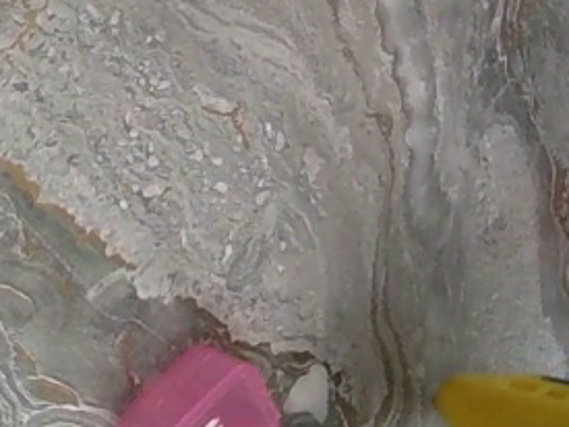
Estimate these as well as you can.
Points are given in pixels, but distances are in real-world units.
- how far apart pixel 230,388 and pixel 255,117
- About 7.4 cm.
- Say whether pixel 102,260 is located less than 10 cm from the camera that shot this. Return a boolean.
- False
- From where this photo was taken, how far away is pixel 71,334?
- About 20.4 cm.
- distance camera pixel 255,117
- About 23.0 cm.
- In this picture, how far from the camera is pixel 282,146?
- About 23.9 cm.
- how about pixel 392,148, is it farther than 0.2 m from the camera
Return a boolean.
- True
